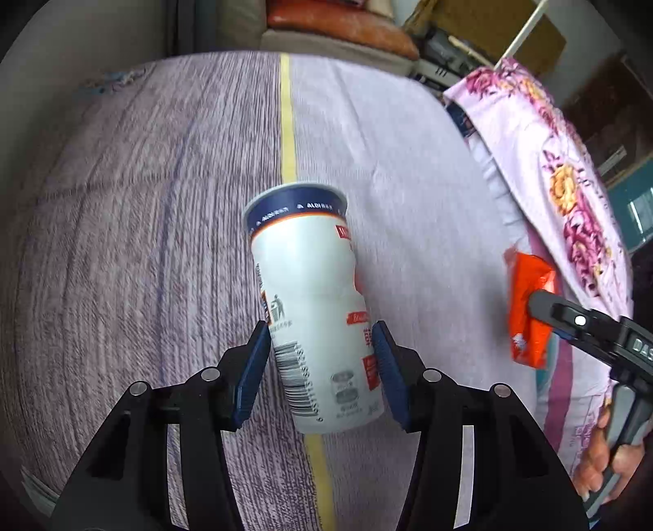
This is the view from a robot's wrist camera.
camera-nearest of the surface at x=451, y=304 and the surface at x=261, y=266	The surface at x=261, y=266.
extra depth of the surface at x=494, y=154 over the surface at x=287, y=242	14.0 inches.
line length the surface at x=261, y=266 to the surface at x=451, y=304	6.0 inches.
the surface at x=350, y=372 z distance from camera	3.7 inches.
